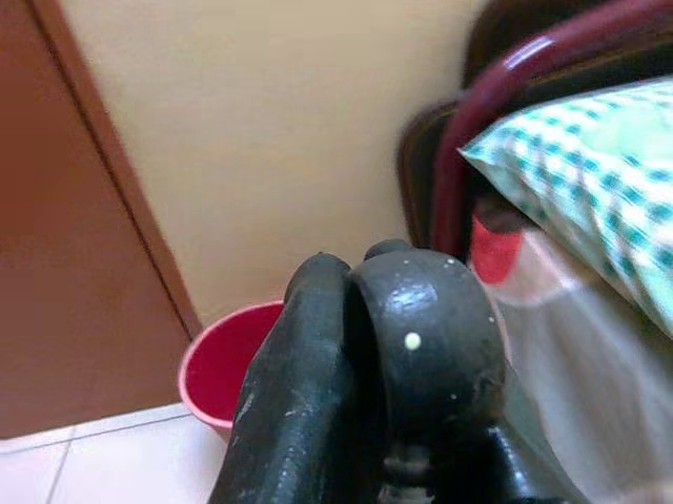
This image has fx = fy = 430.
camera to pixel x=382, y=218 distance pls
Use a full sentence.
Looking through the camera, pixel x=382, y=218 is about 75.4 centimeters away.
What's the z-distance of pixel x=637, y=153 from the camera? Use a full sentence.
From the lens, pixel x=637, y=153 is about 37.0 centimeters away.
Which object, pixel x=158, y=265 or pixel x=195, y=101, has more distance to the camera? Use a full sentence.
Out of pixel x=158, y=265 and pixel x=195, y=101, the one further from the camera is pixel x=158, y=265.
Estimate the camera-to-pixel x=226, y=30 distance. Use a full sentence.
Pixel x=226, y=30 appears at a camera distance of 55.0 centimeters.
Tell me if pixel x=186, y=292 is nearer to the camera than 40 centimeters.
No.
